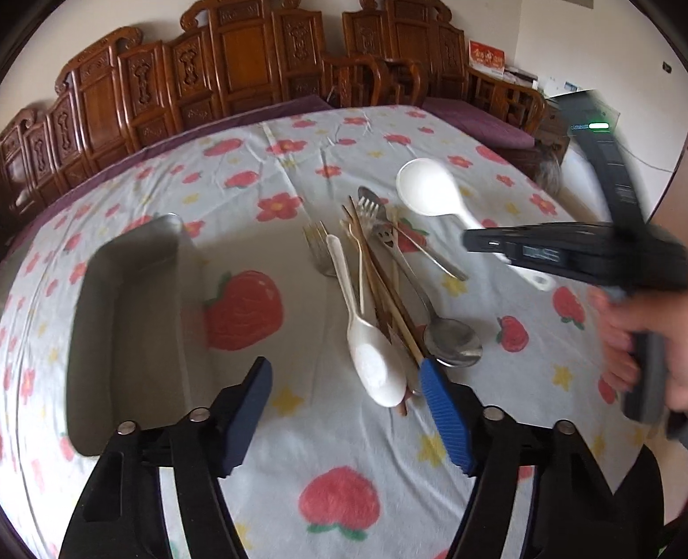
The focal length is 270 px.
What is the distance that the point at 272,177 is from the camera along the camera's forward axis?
347 millimetres

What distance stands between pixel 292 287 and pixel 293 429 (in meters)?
0.118

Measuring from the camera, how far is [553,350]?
18.5 centimetres

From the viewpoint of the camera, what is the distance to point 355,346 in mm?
176

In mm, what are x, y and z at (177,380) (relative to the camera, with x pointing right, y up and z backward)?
(-129, -77, -171)

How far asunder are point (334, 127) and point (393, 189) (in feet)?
0.806

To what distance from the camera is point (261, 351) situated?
0.629 ft

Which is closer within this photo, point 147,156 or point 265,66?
point 147,156

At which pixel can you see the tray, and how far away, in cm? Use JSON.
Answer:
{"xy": [127, 309], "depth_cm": 21.0}

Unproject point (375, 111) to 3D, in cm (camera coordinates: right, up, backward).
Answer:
(7.4, 40.0, -55.4)

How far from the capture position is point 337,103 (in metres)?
0.904

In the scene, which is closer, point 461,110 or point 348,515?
point 348,515

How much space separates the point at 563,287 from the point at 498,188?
187 millimetres

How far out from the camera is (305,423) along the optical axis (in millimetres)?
159

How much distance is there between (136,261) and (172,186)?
0.623 ft

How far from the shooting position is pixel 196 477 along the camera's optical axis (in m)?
0.045

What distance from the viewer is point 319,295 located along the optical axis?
0.224 m

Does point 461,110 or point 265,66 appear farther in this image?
point 461,110
